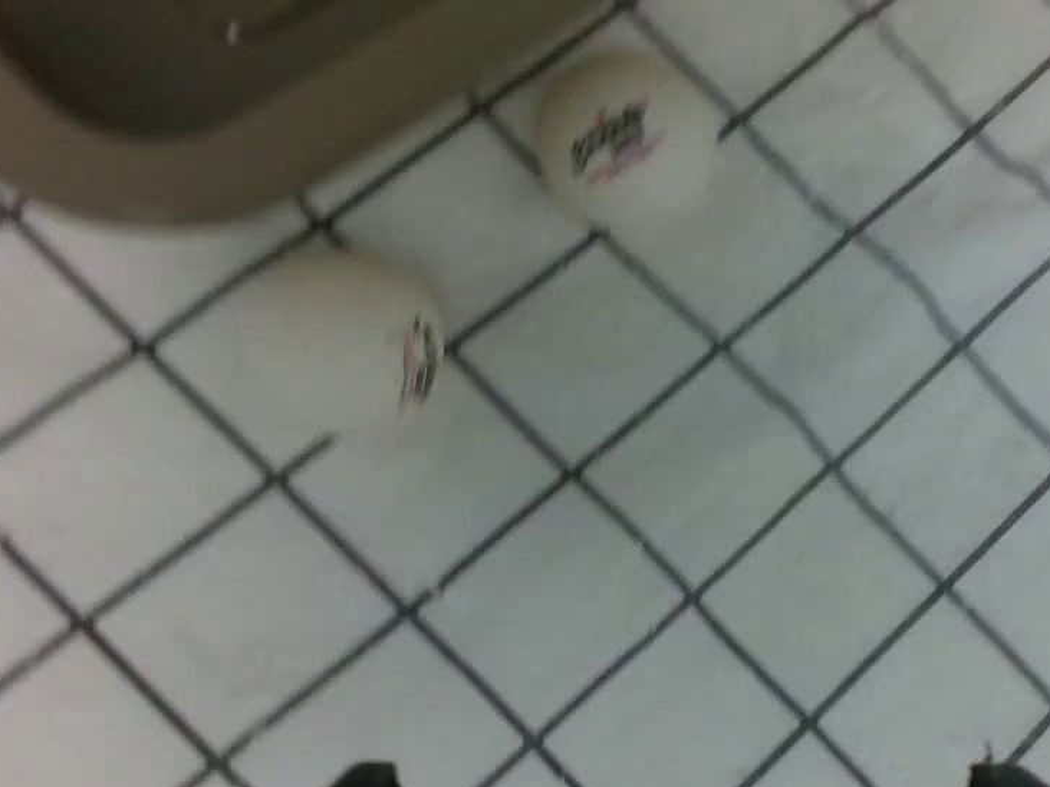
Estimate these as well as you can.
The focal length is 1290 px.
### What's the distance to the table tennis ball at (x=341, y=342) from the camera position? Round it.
approximately 29 cm

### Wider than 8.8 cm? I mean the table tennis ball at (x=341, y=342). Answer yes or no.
no

